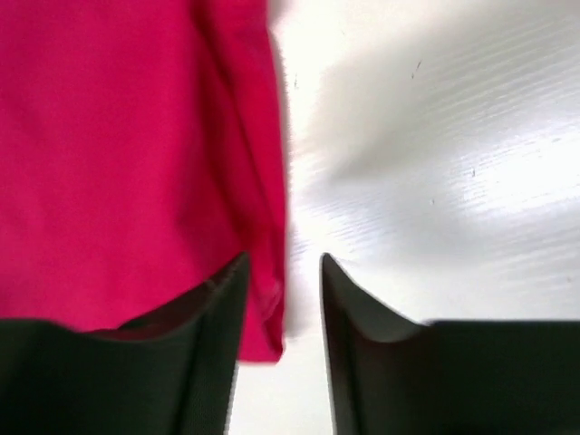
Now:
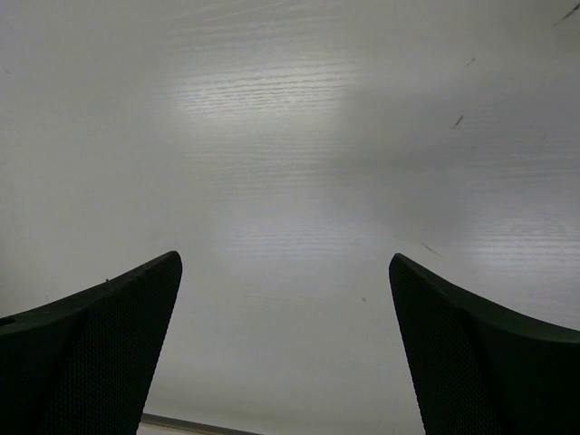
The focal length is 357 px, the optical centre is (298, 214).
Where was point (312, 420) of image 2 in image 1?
out of view
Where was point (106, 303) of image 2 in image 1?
on the gripper
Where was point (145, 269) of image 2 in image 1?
on the gripper
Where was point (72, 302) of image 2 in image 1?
on the gripper
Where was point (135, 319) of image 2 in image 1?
on the gripper
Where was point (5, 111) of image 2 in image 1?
out of view
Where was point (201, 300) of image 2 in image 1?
hidden
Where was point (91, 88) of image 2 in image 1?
out of view
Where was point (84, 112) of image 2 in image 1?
out of view
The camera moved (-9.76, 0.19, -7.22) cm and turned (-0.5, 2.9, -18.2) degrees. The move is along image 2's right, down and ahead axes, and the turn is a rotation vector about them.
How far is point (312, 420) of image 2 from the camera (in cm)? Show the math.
Same point in image 1: out of view, so can't triangulate
Depth by eye ≈ 37.9 cm
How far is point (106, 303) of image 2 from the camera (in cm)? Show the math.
Same point in image 1: it moves with the camera, so can't triangulate
Depth by eye ≈ 9.3 cm
